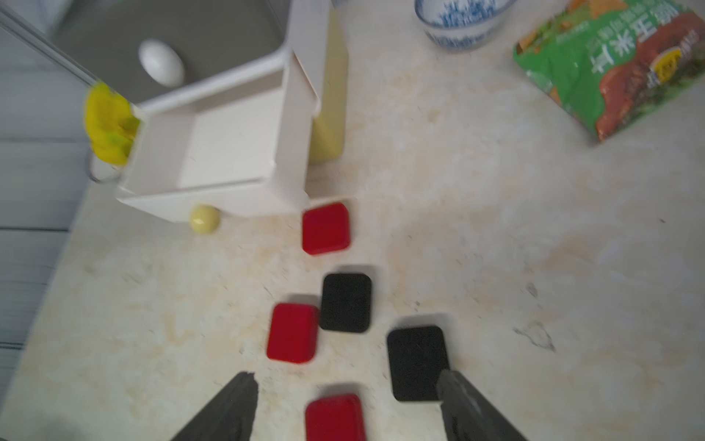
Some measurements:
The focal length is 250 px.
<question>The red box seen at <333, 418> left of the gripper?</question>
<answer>yes</answer>
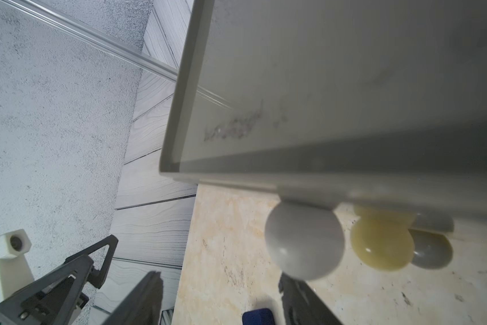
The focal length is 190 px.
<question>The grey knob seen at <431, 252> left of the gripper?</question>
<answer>no</answer>
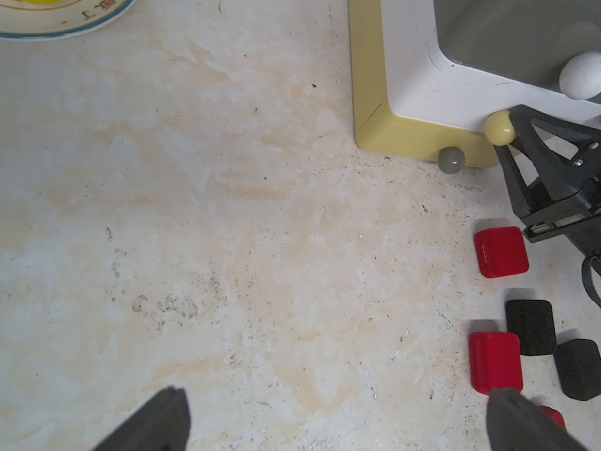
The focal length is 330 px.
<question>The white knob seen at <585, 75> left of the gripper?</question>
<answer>no</answer>
